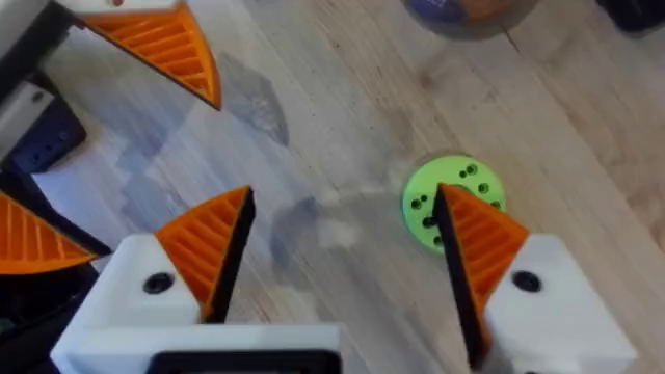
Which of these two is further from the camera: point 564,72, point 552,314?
Point 564,72.
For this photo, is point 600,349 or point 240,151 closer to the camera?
Point 600,349.
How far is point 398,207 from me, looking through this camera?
14.0 inches.
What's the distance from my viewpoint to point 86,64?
14.5 inches.
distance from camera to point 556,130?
13.8 inches.
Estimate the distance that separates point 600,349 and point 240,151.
12.8 inches.
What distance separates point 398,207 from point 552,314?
10.6 inches.
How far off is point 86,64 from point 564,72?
17.8 inches.
